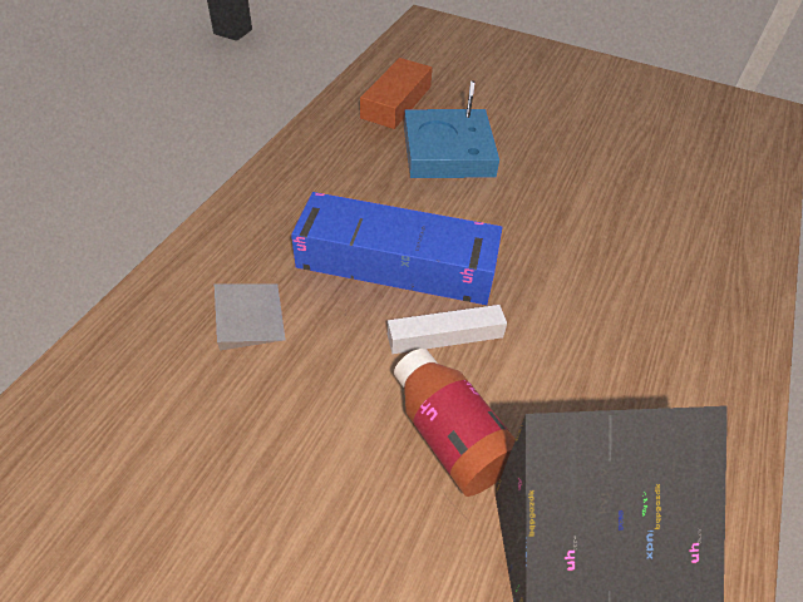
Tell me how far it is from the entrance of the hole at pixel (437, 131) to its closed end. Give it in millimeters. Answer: 4 mm
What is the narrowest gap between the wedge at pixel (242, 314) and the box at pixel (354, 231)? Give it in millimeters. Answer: 23 mm
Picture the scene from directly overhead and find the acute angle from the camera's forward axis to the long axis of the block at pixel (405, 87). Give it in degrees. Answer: 23°
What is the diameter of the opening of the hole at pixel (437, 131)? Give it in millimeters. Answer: 41 mm
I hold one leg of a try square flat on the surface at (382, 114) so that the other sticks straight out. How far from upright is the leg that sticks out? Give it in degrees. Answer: 90°
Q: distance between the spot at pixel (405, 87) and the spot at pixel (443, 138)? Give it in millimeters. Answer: 91 mm
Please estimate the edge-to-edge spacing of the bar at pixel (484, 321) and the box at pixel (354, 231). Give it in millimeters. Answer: 15 mm
